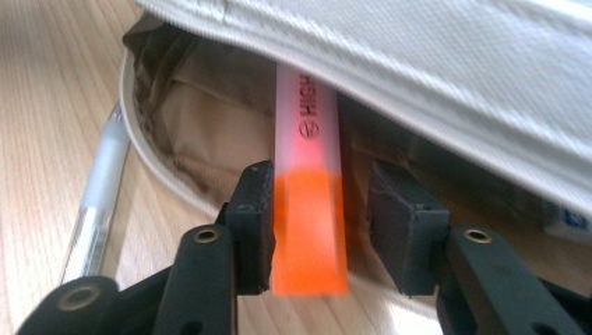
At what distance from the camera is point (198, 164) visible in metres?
0.123

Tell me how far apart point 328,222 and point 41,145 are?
140 mm

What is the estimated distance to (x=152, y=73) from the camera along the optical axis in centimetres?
13.1

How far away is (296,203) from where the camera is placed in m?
0.087

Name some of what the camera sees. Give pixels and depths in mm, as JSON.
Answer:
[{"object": "orange highlighter", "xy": [310, 231], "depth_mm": 84}]

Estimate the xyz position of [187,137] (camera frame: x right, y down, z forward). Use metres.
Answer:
(-0.045, -0.012, 0.128)

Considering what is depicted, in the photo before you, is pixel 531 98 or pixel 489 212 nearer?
pixel 531 98

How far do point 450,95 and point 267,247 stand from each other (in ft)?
0.177

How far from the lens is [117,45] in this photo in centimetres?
16.0

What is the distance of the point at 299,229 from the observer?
0.084m

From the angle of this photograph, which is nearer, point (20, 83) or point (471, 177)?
point (471, 177)

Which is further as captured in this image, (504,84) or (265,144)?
(265,144)

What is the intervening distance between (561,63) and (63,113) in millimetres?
184

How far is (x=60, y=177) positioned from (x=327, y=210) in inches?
4.82

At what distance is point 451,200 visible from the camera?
11.7cm

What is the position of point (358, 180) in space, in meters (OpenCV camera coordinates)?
(0.026, 0.006, 0.126)

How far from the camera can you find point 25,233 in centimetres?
12.4

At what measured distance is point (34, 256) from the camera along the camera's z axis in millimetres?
121
